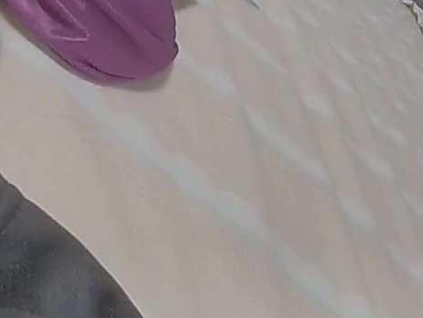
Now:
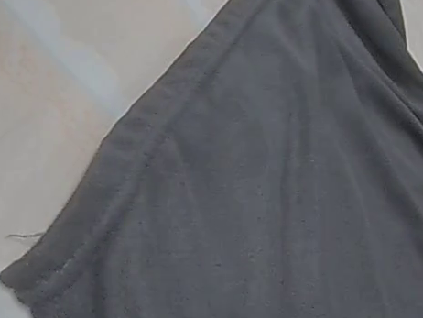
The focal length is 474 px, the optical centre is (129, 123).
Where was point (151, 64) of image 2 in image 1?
out of view
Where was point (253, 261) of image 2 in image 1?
out of view
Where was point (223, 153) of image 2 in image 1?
out of view
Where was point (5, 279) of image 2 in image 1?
out of view
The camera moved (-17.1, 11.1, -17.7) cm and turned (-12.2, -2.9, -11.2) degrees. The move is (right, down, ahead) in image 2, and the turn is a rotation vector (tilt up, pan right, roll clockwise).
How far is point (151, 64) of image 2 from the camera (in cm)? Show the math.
Match in image 1: out of view, so can't triangulate
Estimated depth ~ 18.4 cm
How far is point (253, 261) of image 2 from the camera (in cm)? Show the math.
Match in image 1: out of view, so can't triangulate
Estimated depth ~ 17.5 cm
